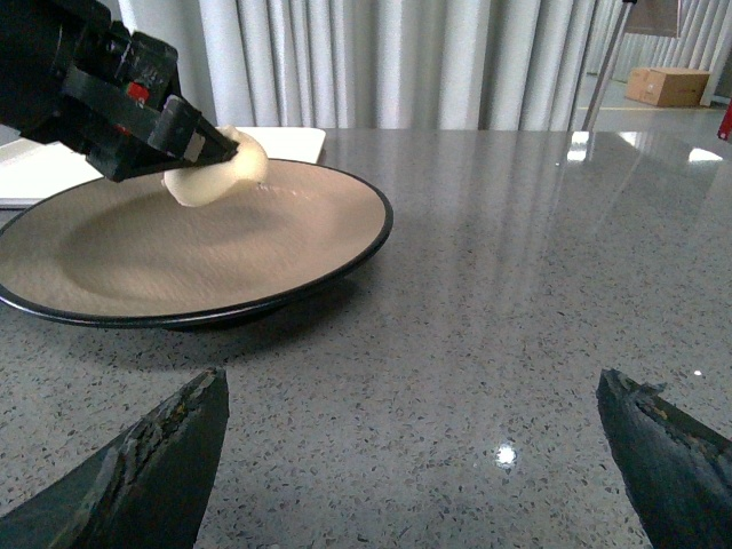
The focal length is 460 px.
Distance between end-effector fingertips and the plate @ (108, 254)?
a: 28.5 in
b: 9.8 in
c: 16.7 in
d: 48.7 in
Answer: b: 9.8 in
